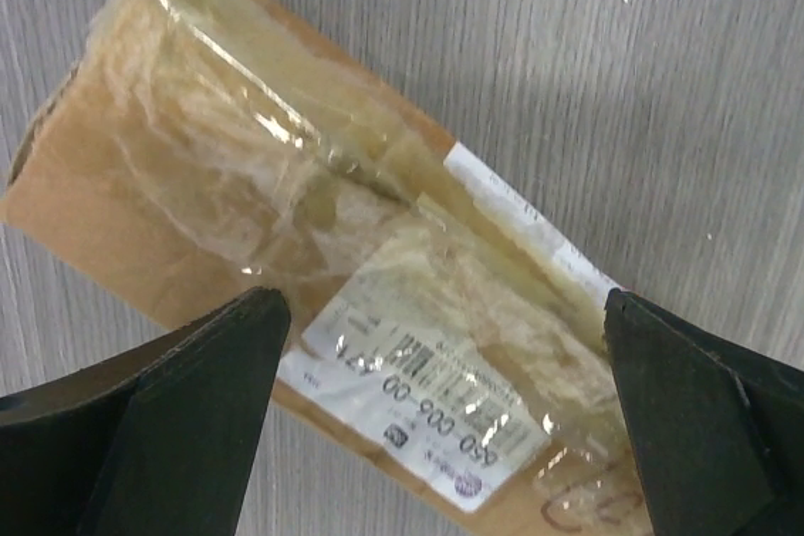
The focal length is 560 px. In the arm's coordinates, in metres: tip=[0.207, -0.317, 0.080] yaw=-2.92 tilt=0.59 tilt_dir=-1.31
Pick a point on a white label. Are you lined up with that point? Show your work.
White label: pixel (415, 388)
Going straight down, the gripper lands at: (443, 296)
Offset right in the picture ≈ -0.008 m
Offset up in the picture ≈ -0.029 m
Picture right, in the arm's axes = (cos(yaw), sin(yaw)) = (cos(-2.92), sin(-2.92)) = (-0.976, -0.220)
Picture up, in the arm's axes = (-sin(yaw), cos(yaw)) = (0.220, -0.976)
Move = offset right * picture right + offset up * picture up = -0.008 * (-0.976, -0.220) + (-0.029) * (0.220, -0.976) = (0.001, 0.030) m
Goal = tip + move = (0.207, -0.317) + (0.001, 0.030) = (0.208, -0.287) m
Distance to move = sqrt(0.001^2 + 0.030^2) = 0.030 m
Lined up (within 0.02 m)? 0.030 >= 0.02, so no
